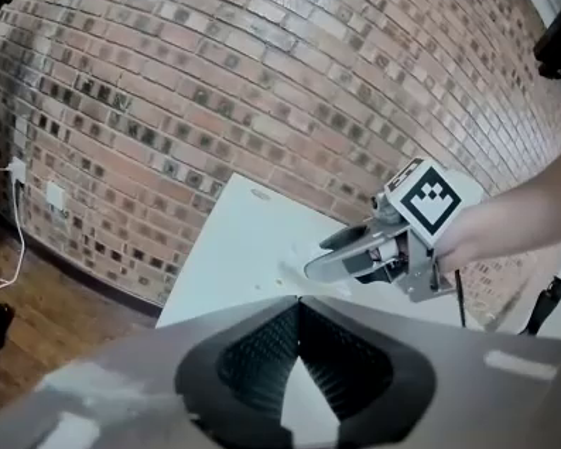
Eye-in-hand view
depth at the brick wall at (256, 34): 46 centimetres
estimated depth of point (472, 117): 60 centimetres
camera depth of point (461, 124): 61 centimetres
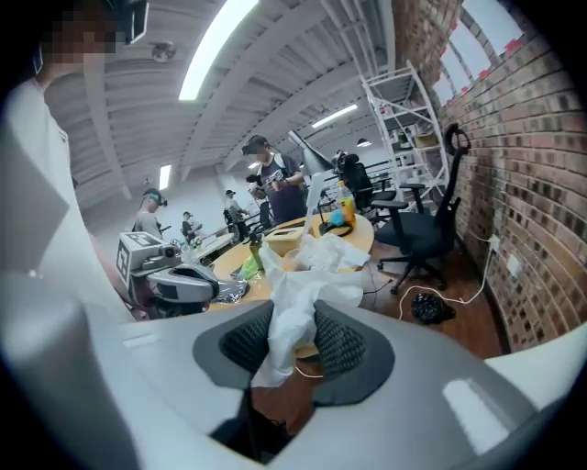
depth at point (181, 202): 330 centimetres
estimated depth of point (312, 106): 278 centimetres
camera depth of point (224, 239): 169 centimetres
